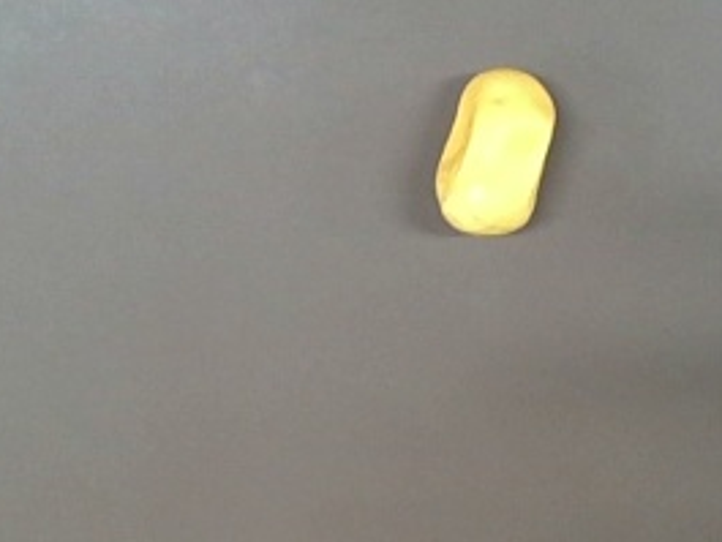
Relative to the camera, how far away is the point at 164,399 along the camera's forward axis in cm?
66.0

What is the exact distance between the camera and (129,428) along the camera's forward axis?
665 mm

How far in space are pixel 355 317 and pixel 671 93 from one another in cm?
22.6

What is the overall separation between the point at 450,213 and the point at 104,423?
0.259m

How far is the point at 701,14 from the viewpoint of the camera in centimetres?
60.3

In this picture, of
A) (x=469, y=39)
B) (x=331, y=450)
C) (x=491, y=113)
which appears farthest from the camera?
(x=331, y=450)

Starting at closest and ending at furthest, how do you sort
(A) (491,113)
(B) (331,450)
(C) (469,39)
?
(A) (491,113) → (C) (469,39) → (B) (331,450)

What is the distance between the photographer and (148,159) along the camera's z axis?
633mm

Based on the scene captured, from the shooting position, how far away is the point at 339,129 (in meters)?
0.625

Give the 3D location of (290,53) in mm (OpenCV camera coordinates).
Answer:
(-41, -126, 618)

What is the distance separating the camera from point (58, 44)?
2.045 feet

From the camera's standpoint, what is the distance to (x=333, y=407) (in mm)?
655

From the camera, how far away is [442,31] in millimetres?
612

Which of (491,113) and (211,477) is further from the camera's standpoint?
(211,477)

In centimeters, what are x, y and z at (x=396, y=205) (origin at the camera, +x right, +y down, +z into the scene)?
(2.1, -3.8, 63.1)

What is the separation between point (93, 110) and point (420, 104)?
19.3 centimetres

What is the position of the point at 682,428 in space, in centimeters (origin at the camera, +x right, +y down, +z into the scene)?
(19.8, 9.8, 64.7)

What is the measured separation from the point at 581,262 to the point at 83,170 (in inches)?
11.95

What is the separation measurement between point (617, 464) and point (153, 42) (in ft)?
1.244

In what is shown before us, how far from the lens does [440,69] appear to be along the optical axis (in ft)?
2.020

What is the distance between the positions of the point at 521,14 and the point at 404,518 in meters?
0.315

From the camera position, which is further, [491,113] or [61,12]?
[61,12]
